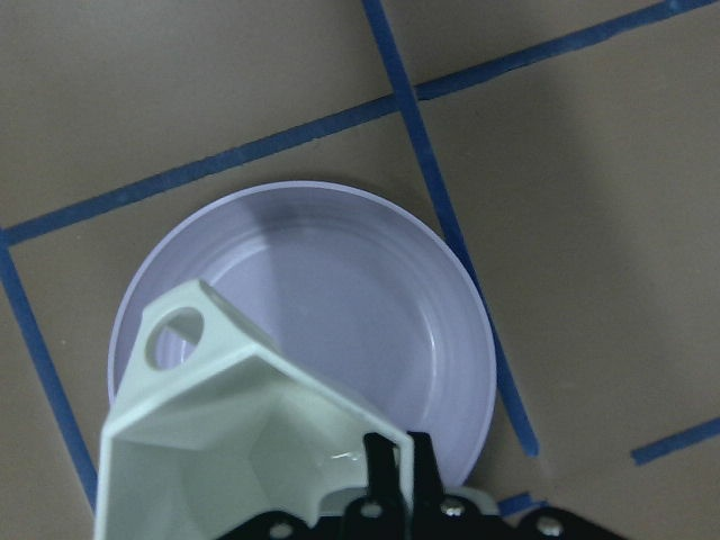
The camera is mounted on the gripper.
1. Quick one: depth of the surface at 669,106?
Roughly 0.301 meters.
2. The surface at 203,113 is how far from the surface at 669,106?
Roughly 0.266 meters.
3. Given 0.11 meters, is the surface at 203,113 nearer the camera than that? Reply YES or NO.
NO.
